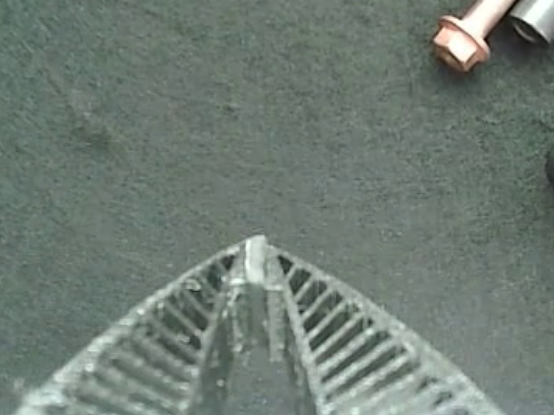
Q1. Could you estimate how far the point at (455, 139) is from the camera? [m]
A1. 0.239

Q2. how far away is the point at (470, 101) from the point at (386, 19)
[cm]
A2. 4.0

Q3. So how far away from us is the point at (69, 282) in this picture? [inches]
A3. 9.8

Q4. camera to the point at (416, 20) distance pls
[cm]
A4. 23.5

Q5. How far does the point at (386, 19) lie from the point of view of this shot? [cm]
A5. 23.5

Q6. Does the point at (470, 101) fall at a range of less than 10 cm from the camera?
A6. No

